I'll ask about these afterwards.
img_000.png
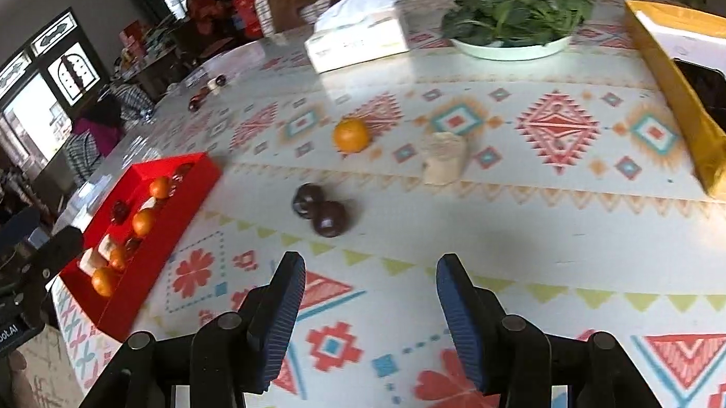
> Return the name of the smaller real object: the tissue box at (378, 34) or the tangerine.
tangerine
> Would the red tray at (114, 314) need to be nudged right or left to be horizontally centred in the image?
right
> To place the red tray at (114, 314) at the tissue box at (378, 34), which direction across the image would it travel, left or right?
right
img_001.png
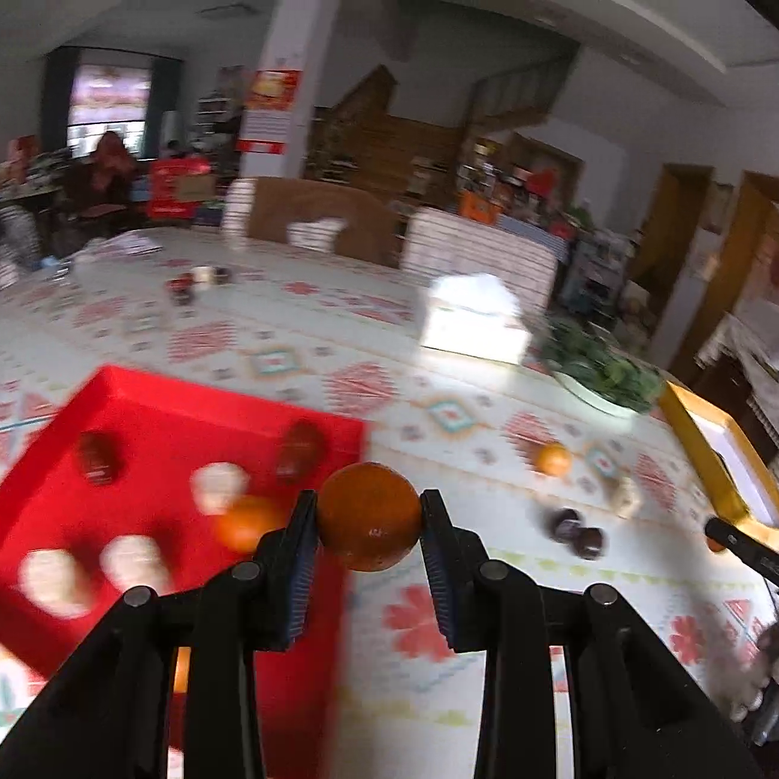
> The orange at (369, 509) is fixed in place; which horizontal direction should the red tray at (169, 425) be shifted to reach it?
right
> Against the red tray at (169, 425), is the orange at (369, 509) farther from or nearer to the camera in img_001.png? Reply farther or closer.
closer
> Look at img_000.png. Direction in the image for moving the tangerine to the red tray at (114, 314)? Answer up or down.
down
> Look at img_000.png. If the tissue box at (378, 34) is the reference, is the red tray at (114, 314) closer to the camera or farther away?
closer
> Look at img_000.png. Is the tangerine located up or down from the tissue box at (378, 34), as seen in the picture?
down
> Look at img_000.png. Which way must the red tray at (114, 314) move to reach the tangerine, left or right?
right
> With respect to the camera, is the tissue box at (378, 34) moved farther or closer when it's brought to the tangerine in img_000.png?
closer
